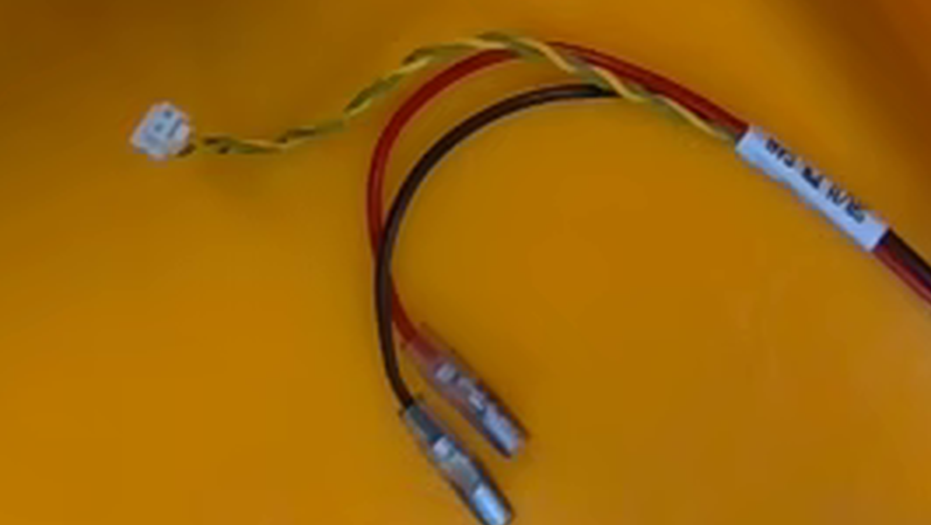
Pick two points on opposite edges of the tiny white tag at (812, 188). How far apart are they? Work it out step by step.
Actual size ≈ 2.3 cm
Edge pixels: (742, 136), (879, 239)
Size in the image = sqrt((879 - 742)^2 + (239 - 136)^2) = 171 px
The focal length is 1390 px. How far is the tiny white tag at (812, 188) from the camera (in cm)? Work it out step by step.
Distance from the camera = focal length * actual size / size in the image = 1390 * 2.3 / 171 = 18.7 cm
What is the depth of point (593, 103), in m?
0.186
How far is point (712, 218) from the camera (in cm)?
19.0
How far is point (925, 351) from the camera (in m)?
0.193
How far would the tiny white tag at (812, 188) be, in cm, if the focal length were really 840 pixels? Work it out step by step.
Distance from the camera = focal length * actual size / size in the image = 840 * 2.3 / 171 = 11.3 cm
